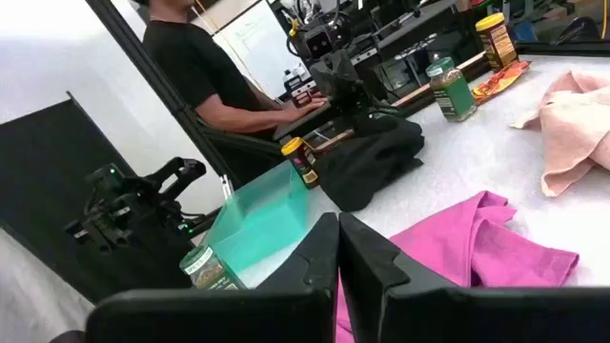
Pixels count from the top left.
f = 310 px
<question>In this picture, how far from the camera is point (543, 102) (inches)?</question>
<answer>16.5in or so.</answer>
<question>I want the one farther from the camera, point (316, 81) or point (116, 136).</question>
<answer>Point (116, 136) is farther.</answer>
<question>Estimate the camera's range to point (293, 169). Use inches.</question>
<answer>Maybe 26.2in.</answer>
